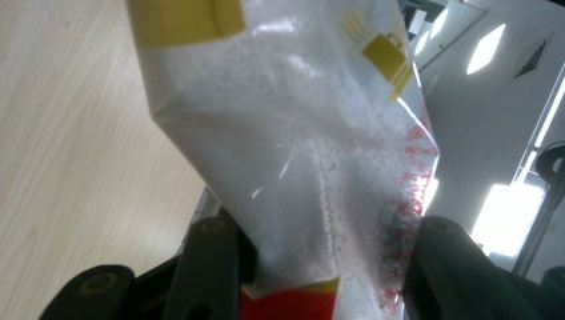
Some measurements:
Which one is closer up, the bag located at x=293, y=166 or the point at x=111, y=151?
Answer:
The nearer one is the bag located at x=293, y=166.
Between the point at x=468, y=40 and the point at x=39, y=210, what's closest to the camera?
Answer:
Pretty sure it's the point at x=39, y=210.
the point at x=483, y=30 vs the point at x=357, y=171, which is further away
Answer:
It would be the point at x=483, y=30.
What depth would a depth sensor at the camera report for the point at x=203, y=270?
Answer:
Estimated at 2.4 inches.
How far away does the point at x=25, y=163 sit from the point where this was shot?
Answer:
7.3 inches.
